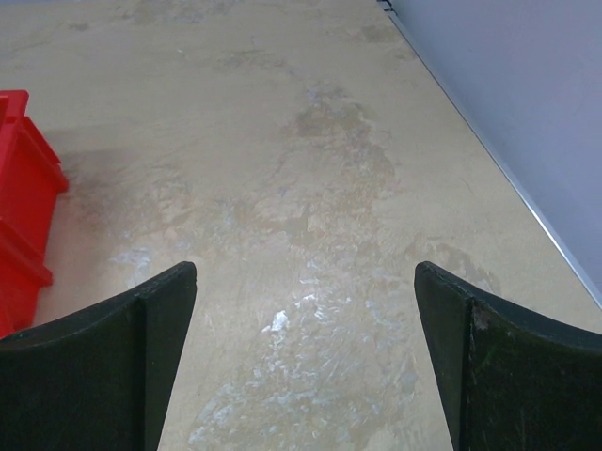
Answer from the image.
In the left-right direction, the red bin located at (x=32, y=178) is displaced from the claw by 203 mm left.
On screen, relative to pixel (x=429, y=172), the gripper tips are lower.
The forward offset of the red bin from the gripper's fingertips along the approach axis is 119 mm.
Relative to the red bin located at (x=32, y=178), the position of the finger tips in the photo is lower.
